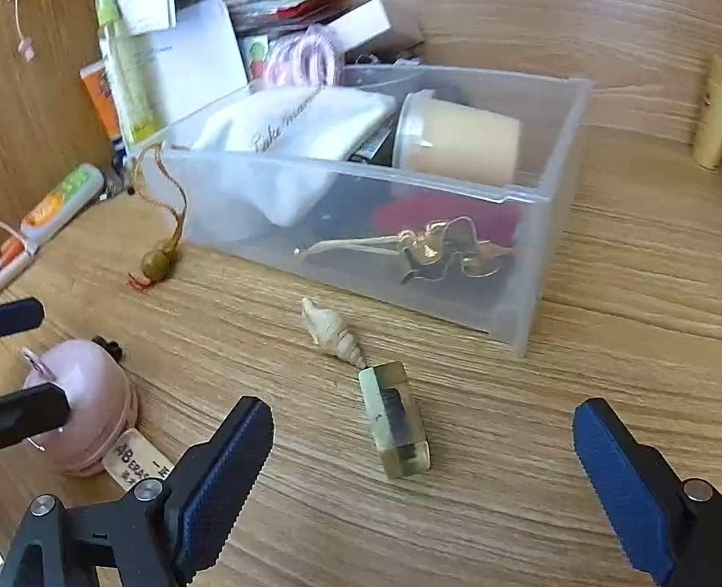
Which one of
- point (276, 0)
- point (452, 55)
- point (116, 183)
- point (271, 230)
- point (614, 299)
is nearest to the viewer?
point (614, 299)

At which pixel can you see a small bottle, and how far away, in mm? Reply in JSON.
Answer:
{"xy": [715, 115], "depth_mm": 223}

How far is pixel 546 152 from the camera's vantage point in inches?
9.77

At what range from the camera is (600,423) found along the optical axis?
0.284 ft

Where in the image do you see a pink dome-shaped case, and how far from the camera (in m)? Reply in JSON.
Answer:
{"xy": [84, 399], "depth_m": 0.143}

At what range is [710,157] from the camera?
246 mm

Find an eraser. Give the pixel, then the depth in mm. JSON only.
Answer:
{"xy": [138, 463], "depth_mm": 144}

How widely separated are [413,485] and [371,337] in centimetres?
7.3

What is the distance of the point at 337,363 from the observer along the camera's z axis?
0.596 ft

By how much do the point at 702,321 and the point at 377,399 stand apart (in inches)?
6.49

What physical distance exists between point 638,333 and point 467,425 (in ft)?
0.31

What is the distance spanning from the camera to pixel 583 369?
0.15 metres

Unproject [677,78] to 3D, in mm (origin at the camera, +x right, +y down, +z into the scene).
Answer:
(274, -197, 256)

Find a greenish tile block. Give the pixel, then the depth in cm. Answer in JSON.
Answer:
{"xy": [394, 419], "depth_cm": 13.0}

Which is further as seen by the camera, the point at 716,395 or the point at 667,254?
the point at 667,254

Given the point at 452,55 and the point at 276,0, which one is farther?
the point at 452,55

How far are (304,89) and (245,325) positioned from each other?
14.5 centimetres

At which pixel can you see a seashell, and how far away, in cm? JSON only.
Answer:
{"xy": [330, 332], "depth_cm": 17.6}

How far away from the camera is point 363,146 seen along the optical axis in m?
0.23

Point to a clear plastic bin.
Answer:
(536,277)

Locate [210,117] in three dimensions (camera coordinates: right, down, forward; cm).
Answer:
(-9.5, -10.6, 22.9)

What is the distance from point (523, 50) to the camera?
1.033 ft

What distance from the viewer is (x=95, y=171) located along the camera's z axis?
0.37 meters
